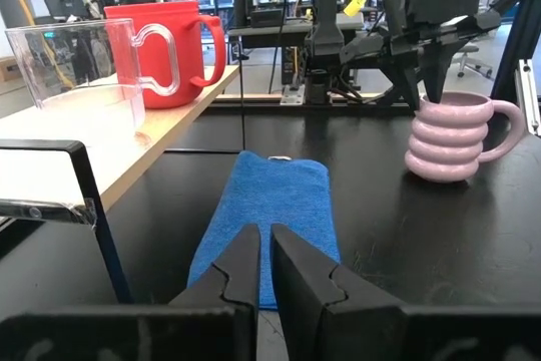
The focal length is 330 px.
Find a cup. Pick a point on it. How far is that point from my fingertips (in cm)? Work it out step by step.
Where the fingertips would meet: pixel (264, 240), depth ~ 11.0 cm
Cup: pixel (77, 56), depth ~ 18.1 cm
Forward = object depth - fingertip depth = 18.1 - 11.0 = 7.1 cm
Right of the fingertips ~ -9.8 cm
Down from the fingertips ~ -9.1 cm
Distance = sqrt(forward**2 + right**2 + down**2) = sqrt(7.1**2 + (-9.8)**2 + (-9.1)**2) = 15.1 cm
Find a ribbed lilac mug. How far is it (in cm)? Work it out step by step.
Pixel: (445, 156)
Edges: (411, 128), (510, 149)
Apparent span = sqrt((510 - 411)**2 + (149 - 128)**2) = 101 px
True span ~ 12.6 cm
Depth = focal length * true span / apparent span = 330 * 12.6 / 101 = 41.2 cm
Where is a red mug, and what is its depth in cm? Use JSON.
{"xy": [177, 15], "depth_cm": 28.1}
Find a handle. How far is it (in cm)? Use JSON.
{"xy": [507, 108], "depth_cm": 38.9}
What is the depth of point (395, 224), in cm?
36.8
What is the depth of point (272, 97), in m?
0.81
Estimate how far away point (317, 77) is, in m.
0.71
